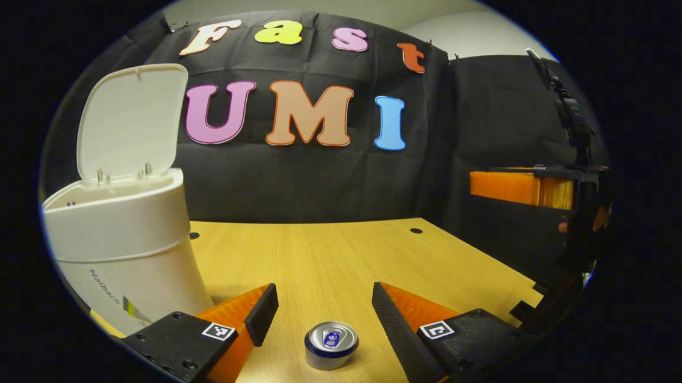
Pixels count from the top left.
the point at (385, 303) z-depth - 11 centimeters.
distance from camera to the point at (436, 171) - 88 centimeters.
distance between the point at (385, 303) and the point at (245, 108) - 80 centimeters.
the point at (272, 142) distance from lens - 70 centimeters.
